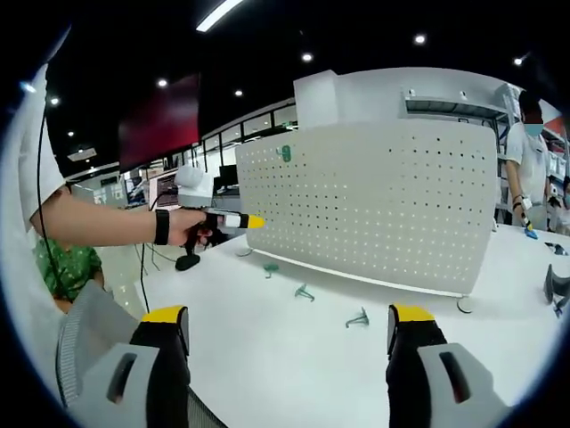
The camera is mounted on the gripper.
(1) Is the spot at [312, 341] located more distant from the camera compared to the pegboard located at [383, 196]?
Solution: no
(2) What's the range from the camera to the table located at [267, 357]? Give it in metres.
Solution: ~0.247 m
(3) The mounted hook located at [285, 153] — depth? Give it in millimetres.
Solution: ~466 mm
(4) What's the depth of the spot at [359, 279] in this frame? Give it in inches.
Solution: ~17.0 in
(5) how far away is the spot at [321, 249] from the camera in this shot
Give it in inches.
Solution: ~19.0 in
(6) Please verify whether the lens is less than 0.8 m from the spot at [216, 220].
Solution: yes
